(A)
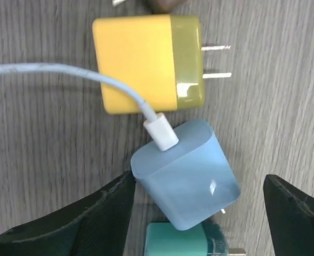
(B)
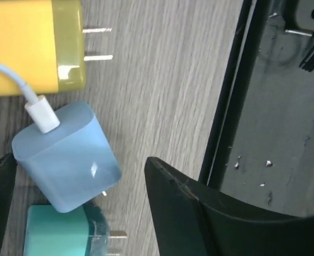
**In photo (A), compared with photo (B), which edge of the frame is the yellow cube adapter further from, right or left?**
left

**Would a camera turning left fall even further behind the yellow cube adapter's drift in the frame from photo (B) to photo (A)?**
yes

